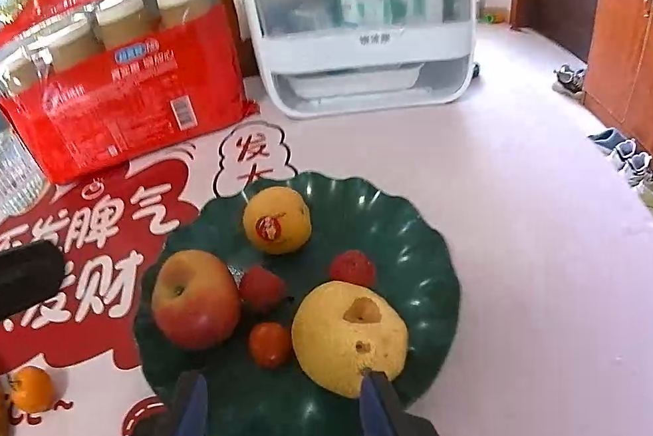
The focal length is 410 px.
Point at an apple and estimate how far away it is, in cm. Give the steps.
Location: (194, 295)
Edges: (195, 249), (195, 350)
Size in the image = 350 - 249 = 101 px
True size ≈ 6.8 cm
Depth = focal length * true size / size in the image = 410 * 6.8 / 101 = 27.6 cm
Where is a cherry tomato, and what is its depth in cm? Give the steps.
Location: (268, 341)
Edges: (269, 322), (269, 368)
Size in the image = 368 - 322 = 46 px
True size ≈ 3.0 cm
Depth = focal length * true size / size in the image = 410 * 3.0 / 46 = 26.7 cm
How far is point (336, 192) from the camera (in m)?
0.344
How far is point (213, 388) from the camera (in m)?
0.267
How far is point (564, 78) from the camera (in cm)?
157.4
